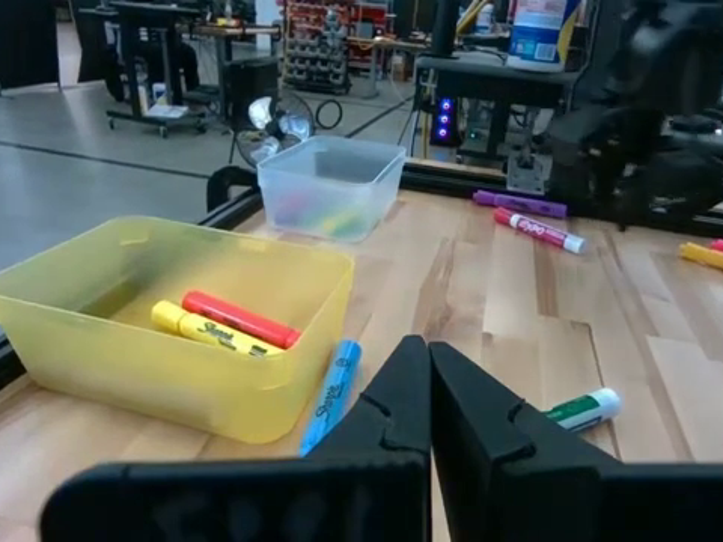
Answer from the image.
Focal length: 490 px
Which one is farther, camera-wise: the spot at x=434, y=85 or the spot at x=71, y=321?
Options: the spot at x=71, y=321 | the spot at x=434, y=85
the spot at x=434, y=85
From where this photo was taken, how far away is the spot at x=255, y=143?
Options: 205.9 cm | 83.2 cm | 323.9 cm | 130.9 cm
323.9 cm
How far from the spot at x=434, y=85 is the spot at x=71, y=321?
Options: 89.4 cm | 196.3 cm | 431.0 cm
89.4 cm
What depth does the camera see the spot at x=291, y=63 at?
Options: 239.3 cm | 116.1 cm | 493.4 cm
493.4 cm
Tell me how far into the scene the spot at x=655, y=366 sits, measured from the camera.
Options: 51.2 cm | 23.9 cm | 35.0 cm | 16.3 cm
35.0 cm
